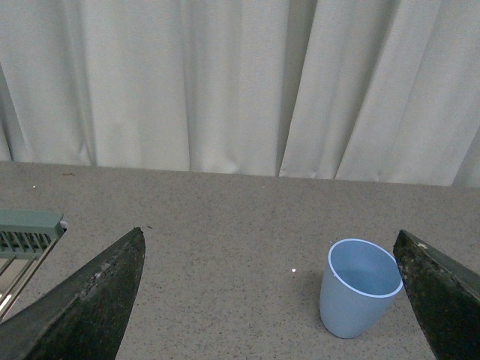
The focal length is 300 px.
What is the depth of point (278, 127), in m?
0.591
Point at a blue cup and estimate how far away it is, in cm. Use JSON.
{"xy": [362, 283], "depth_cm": 37.6}
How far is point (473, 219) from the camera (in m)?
0.577
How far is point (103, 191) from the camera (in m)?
0.575
